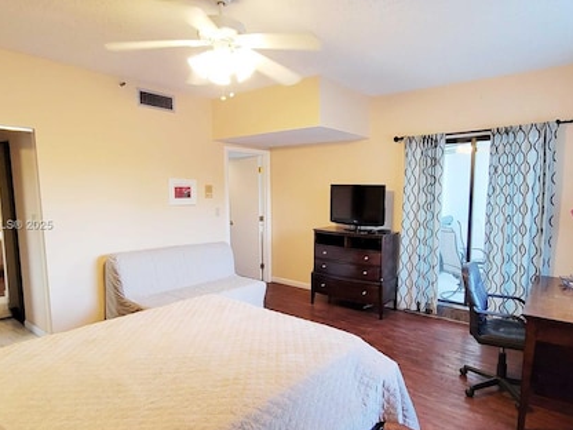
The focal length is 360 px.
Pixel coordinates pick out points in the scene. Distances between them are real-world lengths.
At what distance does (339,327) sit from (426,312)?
3.57 ft

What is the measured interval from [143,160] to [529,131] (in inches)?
153

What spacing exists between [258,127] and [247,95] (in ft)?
1.41

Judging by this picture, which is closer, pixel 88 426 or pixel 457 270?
pixel 88 426

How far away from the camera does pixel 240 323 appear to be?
2.18 m

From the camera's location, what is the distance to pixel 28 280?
3769 millimetres

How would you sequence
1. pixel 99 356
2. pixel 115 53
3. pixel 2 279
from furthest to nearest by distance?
pixel 2 279 → pixel 115 53 → pixel 99 356

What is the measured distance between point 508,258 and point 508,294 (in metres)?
0.36

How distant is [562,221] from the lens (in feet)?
10.4

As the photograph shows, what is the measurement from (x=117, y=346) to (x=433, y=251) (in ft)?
10.5

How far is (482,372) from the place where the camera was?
2474 mm

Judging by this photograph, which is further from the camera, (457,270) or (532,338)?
(457,270)

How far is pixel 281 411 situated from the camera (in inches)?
54.2

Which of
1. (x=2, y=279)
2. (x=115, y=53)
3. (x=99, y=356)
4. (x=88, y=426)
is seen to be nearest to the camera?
(x=88, y=426)

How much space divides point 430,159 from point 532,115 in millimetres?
1020

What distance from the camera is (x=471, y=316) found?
7.72 ft

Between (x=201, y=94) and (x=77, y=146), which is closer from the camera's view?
(x=77, y=146)

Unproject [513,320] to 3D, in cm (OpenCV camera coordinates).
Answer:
(174, 81, 257)

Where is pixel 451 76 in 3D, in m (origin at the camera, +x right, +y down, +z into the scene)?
(1.66, -1.38, 3.49)

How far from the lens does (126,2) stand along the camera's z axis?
2.33 m

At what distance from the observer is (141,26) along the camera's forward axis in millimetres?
2645

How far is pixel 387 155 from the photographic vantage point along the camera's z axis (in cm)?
430

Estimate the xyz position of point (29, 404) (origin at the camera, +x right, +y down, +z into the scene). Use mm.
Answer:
(-963, 720, 1425)
